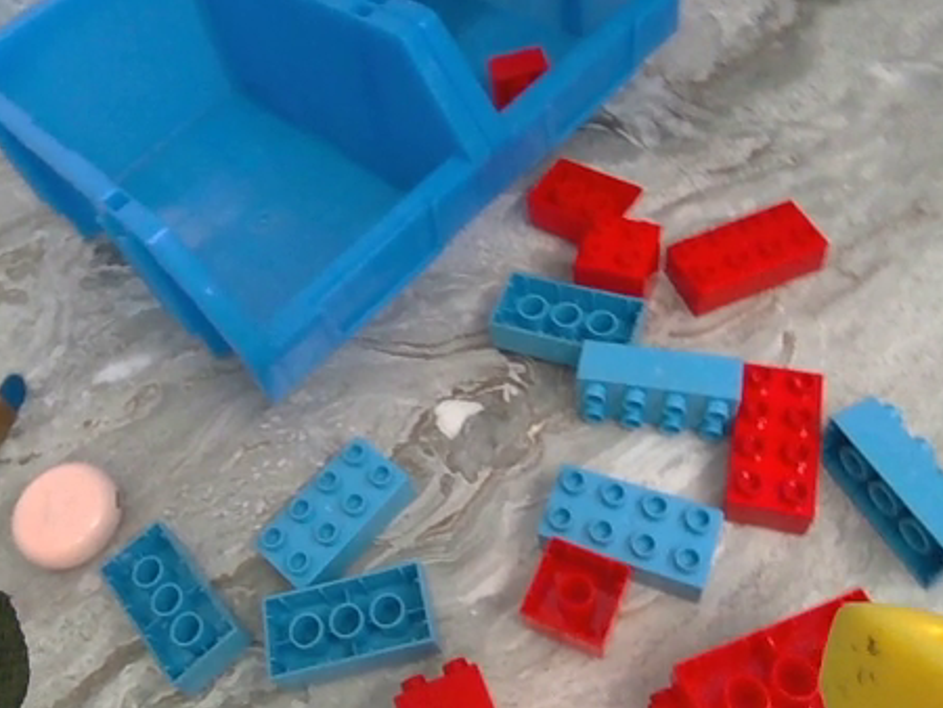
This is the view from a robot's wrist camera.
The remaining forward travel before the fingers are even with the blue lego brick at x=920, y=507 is 16.4 cm.
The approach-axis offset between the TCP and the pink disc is 22.2 cm.
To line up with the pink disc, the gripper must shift left.
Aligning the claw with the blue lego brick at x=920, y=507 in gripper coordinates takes 17.7 cm right and 10.3 cm down.
